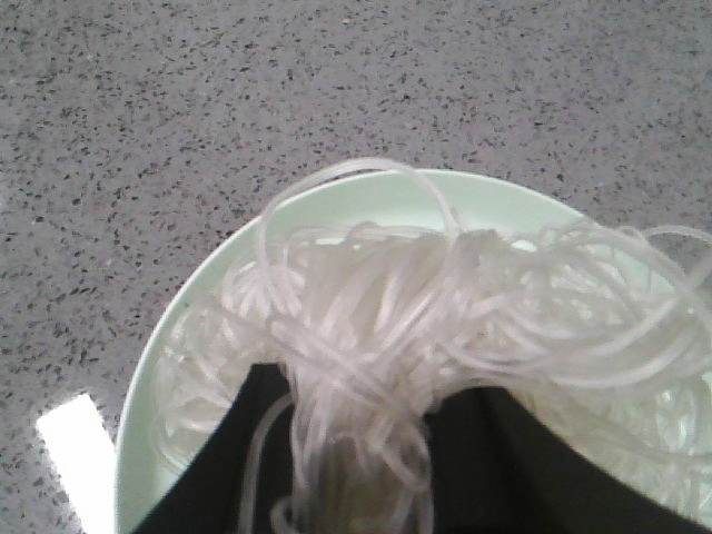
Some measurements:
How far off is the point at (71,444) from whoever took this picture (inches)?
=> 6.5 in, roughly.
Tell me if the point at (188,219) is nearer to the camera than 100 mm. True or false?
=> False.
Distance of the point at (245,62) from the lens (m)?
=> 0.239 m.
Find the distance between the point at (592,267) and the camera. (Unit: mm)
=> 134 mm, roughly.
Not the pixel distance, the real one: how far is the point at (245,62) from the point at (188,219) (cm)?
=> About 8.1 cm, straight-line.
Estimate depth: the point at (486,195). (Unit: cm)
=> Looks like 20.0 cm.
